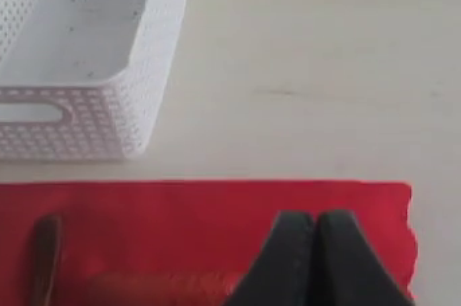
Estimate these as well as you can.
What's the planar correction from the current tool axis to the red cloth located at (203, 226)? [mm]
left 63, then down 153
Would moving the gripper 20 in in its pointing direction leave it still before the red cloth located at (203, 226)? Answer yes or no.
No
